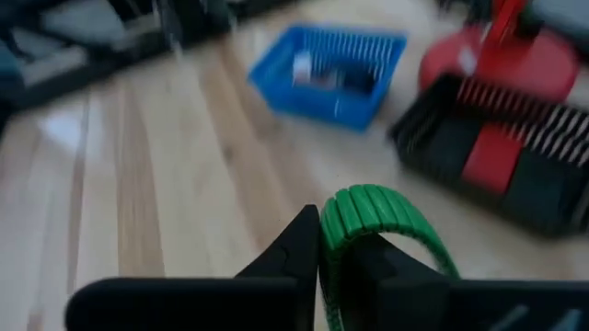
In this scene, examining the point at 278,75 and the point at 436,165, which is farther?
the point at 278,75

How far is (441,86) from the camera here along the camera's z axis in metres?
0.29

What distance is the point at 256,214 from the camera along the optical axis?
0.978 ft

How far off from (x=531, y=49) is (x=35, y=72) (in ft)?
2.54

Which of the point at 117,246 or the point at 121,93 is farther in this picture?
the point at 121,93

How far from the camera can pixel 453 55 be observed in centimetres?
34.2

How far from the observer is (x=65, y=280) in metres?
0.29

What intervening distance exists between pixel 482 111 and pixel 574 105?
0.07 metres

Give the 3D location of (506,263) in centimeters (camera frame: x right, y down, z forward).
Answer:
(16.3, 7.4, 22.9)

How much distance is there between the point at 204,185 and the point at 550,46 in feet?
1.33

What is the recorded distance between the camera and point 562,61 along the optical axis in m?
0.31

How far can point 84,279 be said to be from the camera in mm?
291

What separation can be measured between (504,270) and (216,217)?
25.4 cm

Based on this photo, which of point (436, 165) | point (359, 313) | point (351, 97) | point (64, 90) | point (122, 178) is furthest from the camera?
point (64, 90)

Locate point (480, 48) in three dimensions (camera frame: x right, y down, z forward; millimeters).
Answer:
(211, -136, 338)

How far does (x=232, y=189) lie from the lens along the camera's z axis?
32.2 centimetres

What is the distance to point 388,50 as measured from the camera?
0.34m

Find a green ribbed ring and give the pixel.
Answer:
(382, 213)
